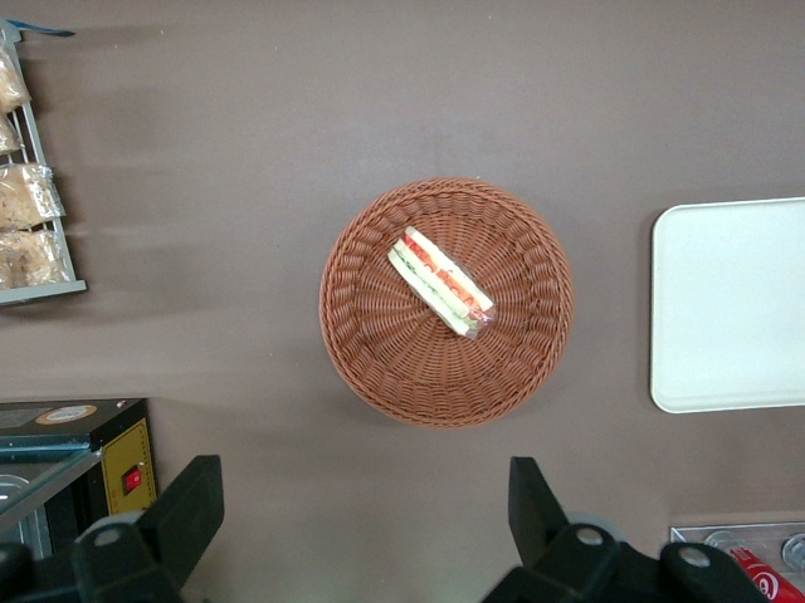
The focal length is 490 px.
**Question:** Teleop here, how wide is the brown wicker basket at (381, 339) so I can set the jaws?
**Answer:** 28.9 centimetres

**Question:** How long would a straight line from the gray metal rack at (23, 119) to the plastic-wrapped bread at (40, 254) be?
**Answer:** 16.3 centimetres

